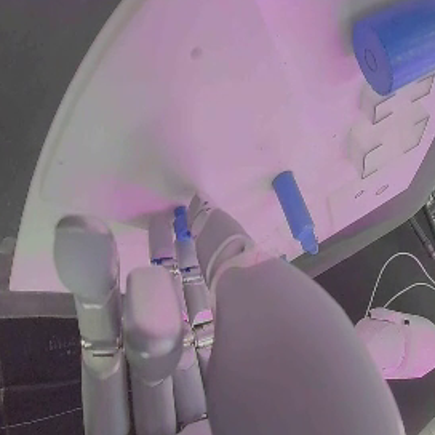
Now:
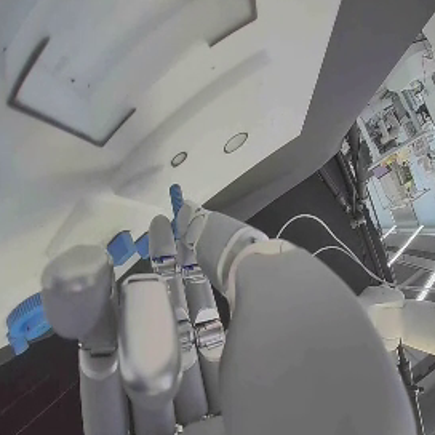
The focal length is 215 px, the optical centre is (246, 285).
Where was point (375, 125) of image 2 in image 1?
out of view
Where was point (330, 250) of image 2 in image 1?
[421, 287]
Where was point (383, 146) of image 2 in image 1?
out of view
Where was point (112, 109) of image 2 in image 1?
[372, 165]
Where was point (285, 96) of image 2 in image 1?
[408, 165]
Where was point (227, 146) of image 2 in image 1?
[376, 191]
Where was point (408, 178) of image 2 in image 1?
out of view
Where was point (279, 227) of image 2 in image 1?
[376, 268]
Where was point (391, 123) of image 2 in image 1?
out of view
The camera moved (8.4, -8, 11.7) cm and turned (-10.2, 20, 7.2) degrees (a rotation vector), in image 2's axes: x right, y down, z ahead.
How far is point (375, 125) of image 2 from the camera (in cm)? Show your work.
In image 1: out of view, so can't triangulate
Estimated depth ≈ 264.9 cm
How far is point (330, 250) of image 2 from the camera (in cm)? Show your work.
In image 1: (421, 287)
Lens distortion: too large to triangulate
Estimated depth ≈ 65.6 cm
